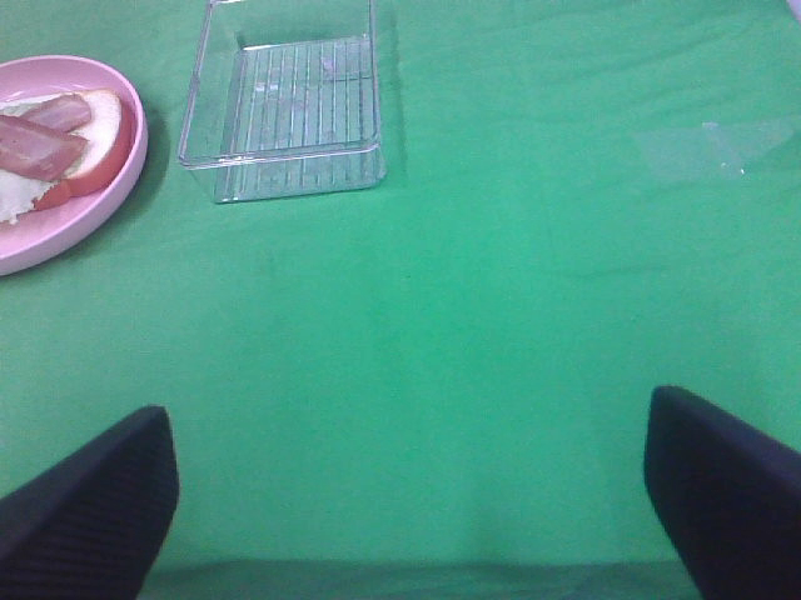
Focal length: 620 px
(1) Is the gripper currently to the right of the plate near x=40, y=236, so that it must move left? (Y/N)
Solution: Y
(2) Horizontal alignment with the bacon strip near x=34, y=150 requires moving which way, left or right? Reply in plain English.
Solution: The side of the gripper that the bacon strip near x=34, y=150 is on is the left.
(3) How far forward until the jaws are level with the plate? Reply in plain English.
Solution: The forward offset of the plate from the gripper's fingertips along the approach axis is 0.311 m.
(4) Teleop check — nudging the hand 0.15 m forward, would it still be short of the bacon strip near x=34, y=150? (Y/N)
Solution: Y
